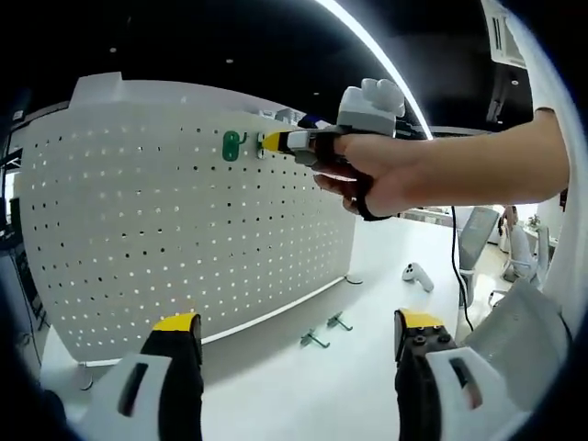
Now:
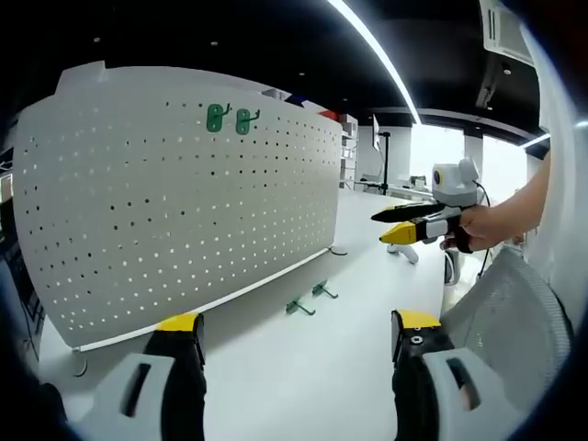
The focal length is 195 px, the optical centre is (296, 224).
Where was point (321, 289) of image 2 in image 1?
[335, 321]
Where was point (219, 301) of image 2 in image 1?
[232, 330]
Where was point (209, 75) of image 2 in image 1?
[224, 94]
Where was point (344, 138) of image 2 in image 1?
hidden
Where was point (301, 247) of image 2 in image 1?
[317, 277]
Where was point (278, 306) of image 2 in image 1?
[293, 338]
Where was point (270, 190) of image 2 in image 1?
[287, 221]
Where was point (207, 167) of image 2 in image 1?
[223, 198]
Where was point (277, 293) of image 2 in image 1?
[291, 325]
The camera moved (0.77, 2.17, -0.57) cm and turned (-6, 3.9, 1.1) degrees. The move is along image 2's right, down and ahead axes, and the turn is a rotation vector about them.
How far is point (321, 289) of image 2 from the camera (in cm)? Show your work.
Match in image 1: (335, 321)
Lens distortion: too large to triangulate
Depth ≈ 38.5 cm
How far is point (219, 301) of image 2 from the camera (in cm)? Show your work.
Match in image 1: (232, 330)
Lens distortion: too large to triangulate
Depth ≈ 32.8 cm
